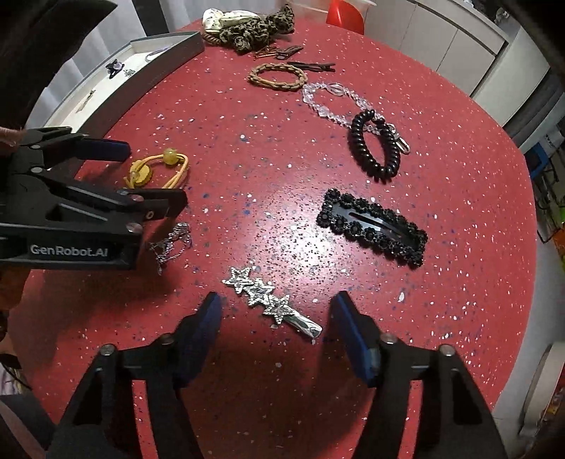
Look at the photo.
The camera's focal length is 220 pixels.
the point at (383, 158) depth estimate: 0.15 m.
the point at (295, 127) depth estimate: 0.16 m.
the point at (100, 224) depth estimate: 0.07 m.
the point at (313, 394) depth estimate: 0.11 m.
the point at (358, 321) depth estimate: 0.09 m.
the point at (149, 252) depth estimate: 0.13 m.
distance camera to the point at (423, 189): 0.14 m.
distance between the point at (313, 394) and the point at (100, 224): 0.15 m.
